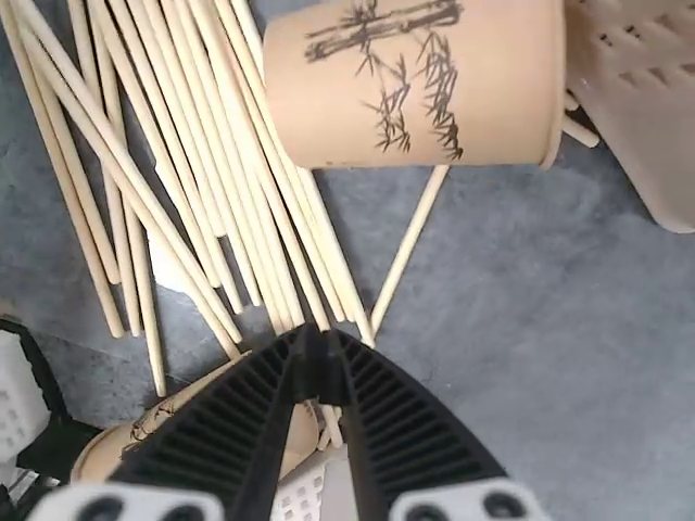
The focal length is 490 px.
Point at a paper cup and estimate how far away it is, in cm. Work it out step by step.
Location: (377, 81)
Opposite edges: (267, 84), (564, 81)
Size in pixels = sqrt((564 - 267)^2 + (84 - 81)^2) = 297 px
True size: about 8.9 cm
Depth = focal length * true size / size in pixels = 490 * 8.9 / 297 = 14.7 cm
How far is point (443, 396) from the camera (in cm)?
25.6
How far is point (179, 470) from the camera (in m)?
0.083
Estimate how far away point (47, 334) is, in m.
0.248
